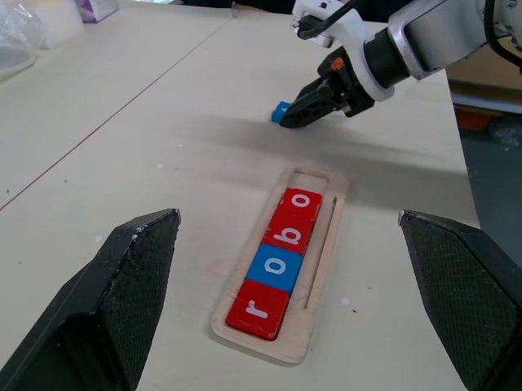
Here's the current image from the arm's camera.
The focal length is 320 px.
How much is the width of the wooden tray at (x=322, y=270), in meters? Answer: About 0.059m
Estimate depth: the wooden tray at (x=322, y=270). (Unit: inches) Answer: About 8.6in
